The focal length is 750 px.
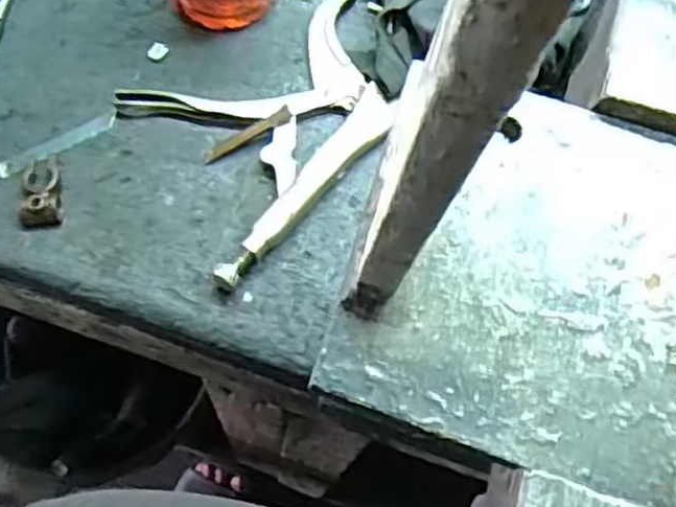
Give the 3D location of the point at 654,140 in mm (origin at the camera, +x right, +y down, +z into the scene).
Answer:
(94, -34, 230)

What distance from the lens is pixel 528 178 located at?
22.4 centimetres

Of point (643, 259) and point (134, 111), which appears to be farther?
point (134, 111)

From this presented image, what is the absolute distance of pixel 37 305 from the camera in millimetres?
520

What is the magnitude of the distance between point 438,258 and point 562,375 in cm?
4.5

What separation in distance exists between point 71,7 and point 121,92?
8.3cm

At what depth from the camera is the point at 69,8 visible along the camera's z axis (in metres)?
0.536

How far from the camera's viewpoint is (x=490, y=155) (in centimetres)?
22.5

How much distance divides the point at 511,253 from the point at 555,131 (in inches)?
1.62

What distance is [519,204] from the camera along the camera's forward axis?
222 millimetres

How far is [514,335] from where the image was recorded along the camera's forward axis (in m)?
0.212

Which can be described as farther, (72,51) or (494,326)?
(72,51)

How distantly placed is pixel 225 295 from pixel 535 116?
288mm

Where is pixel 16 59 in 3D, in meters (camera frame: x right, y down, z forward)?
(-0.233, -0.140, 0.520)

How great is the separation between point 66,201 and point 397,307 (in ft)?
1.150

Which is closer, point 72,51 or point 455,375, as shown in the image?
point 455,375

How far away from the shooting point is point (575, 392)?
0.686 feet

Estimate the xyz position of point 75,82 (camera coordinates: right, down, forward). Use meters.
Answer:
(-0.192, -0.125, 0.531)

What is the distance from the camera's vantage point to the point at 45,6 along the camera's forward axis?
534 mm

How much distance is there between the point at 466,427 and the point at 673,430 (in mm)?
54

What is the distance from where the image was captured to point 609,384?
210mm
